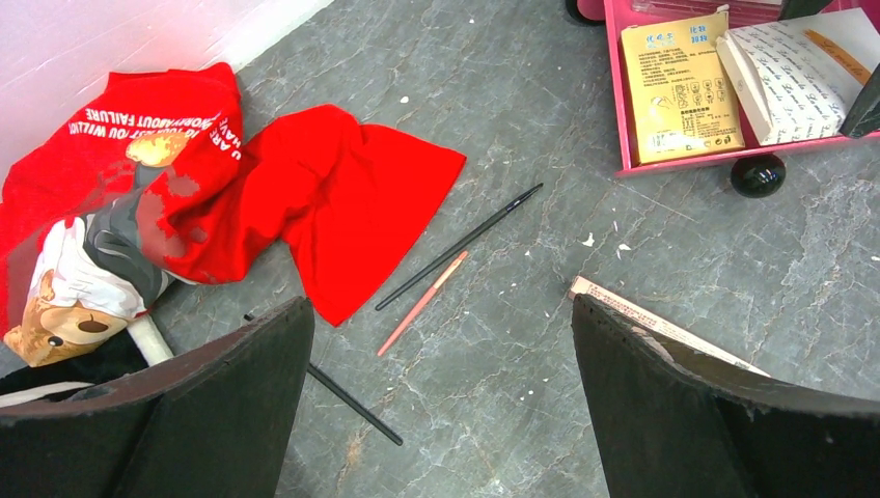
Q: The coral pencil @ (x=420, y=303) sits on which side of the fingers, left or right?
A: left
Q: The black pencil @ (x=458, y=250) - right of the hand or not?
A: yes
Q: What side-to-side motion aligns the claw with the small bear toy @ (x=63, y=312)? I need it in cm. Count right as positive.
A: -28.0
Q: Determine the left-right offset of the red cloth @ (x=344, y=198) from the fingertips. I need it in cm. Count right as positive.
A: -8.3
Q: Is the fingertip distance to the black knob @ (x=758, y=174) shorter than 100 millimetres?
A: no
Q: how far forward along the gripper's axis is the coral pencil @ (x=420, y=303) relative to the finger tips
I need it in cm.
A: 10.6
